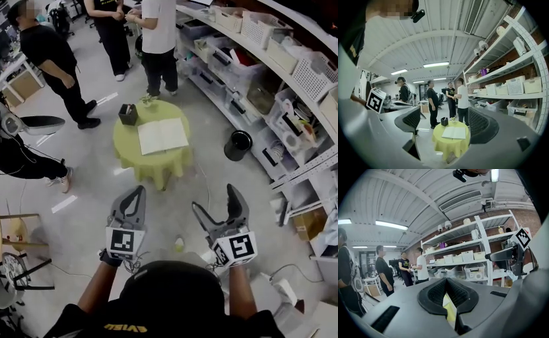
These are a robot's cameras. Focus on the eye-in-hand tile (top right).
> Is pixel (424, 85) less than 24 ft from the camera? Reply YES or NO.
YES
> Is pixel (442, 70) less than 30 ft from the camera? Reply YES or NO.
YES
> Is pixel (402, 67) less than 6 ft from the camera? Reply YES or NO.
NO
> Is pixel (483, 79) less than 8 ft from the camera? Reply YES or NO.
YES
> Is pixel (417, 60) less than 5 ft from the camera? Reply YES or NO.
NO
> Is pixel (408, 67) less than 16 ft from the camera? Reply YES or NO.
YES
